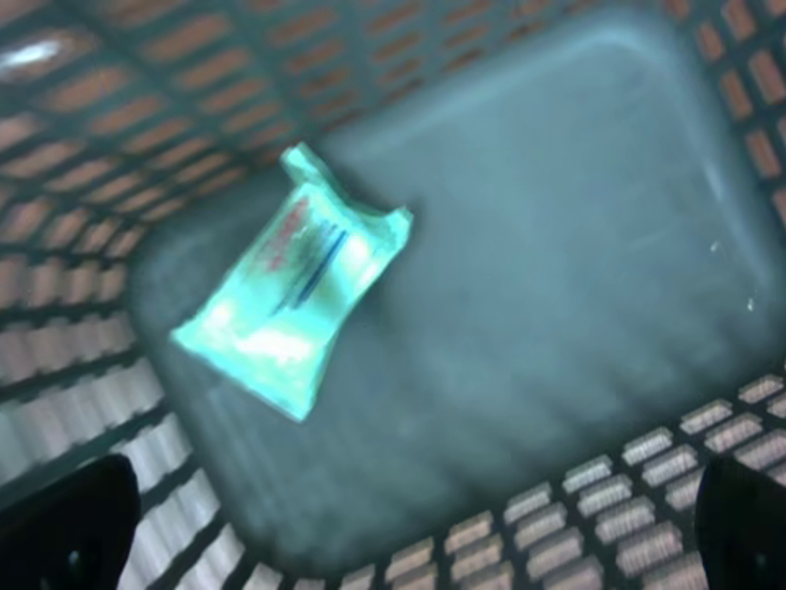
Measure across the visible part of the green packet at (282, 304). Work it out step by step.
Actual size ≈ 12.0 cm
Endpoints: (236, 380), (346, 201)
Apparent size = √((346 - 236)² + (380 - 201)²) = 210 px
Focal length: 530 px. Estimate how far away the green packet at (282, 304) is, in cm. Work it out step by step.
Depth = focal length × actual size / apparent size = 530 × 12.0 / 210 = 30.3 cm
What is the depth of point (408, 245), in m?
0.31
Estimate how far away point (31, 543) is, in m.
0.07
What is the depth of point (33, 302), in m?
0.23
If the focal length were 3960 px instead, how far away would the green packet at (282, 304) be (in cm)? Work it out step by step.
Depth = focal length × actual size / apparent size = 3960 × 12.0 / 210 = 226.3 cm
